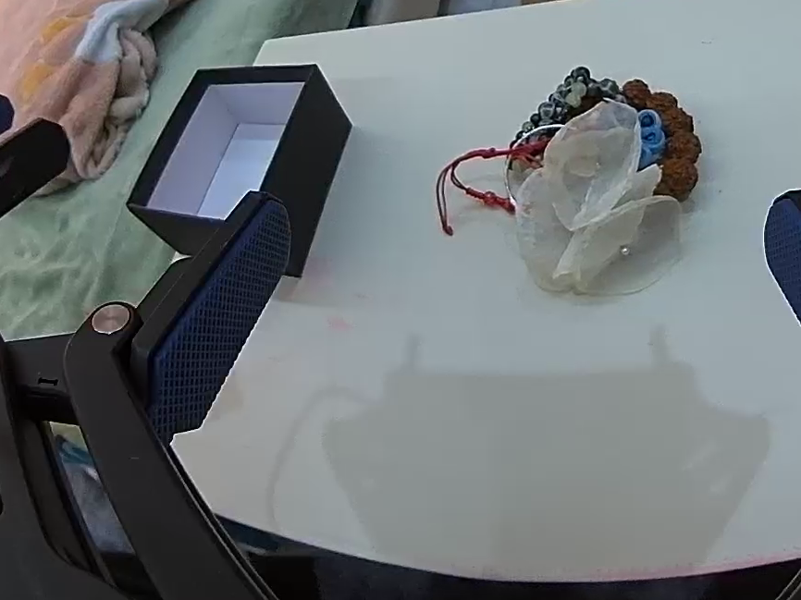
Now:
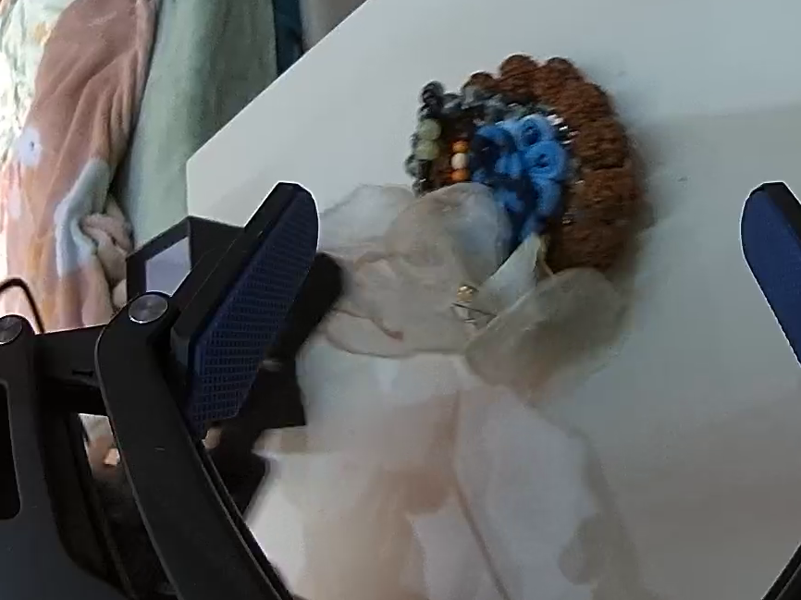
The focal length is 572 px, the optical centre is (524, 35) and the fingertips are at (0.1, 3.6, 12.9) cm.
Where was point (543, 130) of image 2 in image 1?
[656, 121]
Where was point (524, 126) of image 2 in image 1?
[645, 114]
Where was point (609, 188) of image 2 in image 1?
[684, 170]
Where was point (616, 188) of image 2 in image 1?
[688, 172]
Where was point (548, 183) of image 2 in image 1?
[650, 150]
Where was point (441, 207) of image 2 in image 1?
[602, 120]
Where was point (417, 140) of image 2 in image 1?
[566, 93]
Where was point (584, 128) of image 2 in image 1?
[678, 132]
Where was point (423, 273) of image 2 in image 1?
[576, 163]
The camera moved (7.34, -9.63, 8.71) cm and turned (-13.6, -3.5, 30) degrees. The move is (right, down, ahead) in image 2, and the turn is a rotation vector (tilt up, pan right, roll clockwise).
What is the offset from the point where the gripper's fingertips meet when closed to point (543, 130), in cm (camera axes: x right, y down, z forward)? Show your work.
In image 1: (656, 121)
Lens distortion: small
With the camera's turn undone = (656, 121) rotated by (13.6, 3.5, -30) degrees = (684, -98)
Shift in y = -98 - 130 = -228 px
Pixels from centre = -98 - 35 = -133 px
Depth = (focal length × move down - pixels from centre × move ahead) / shift = (572 × (-9.63) - (-133) × 8.71) / (-228) = (-5508.36 - (-1158.43)) / (-228) = -4349.93 / (-228) = 19.1 cm
Right of the camera = (x - centre x) × depth / focal length = (543 - 524) × 19.1 / 572 = 0.6 cm
Down from the camera = (y - centre y) × depth / focal length = (130 - 35) × 19.1 / 572 = 3.2 cm
From the fingertips = (right, down, depth) - fingertips = (0.6, 3.2, 19.1) - (0.1, 3.6, 12.9) = (0.5, -0.4, 6.2) cm
Would the fingertips close on that exact spot? no
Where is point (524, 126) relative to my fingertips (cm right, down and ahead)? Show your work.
In image 1: (645, 114)
Lens distortion: small
With the camera's turn undone = (645, 114) rotated by (13.6, 3.5, -30) degrees = (670, -98)
Shift in y = -98 - 126 = -224 px
Pixels from centre = -98 - 35 = -133 px
Depth = (focal length × move down - pixels from centre × move ahead) / shift = (572 × (-9.63) - (-133) × 8.71) / (-224) = (-5508.36 - (-1158.43)) / (-224) = -4349.93 / (-224) = 19.4 cm
Right of the camera = (x - centre x) × depth / focal length = (524 - 524) × 19.4 / 572 = 0.0 cm
Down from the camera = (y - centre y) × depth / focal length = (126 - 35) × 19.4 / 572 = 3.1 cm
From the fingertips = (right, down, depth) - fingertips = (0.0, 3.1, 19.4) - (0.1, 3.6, 12.9) = (-0.1, -0.5, 6.5) cm
Would the fingertips close on that exact spot? no
